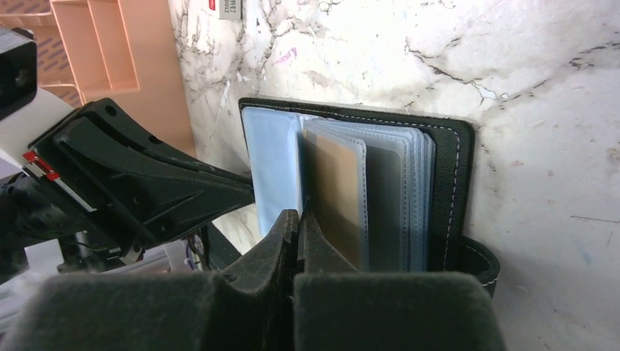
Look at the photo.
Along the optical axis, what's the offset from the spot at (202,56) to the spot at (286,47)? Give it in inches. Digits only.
-3.8
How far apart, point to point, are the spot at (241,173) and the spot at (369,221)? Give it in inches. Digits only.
6.1
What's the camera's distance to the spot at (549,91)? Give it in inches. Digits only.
3.2
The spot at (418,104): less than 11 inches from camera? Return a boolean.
true
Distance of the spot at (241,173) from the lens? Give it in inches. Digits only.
10.4
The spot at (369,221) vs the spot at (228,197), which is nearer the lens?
spot at (369,221)
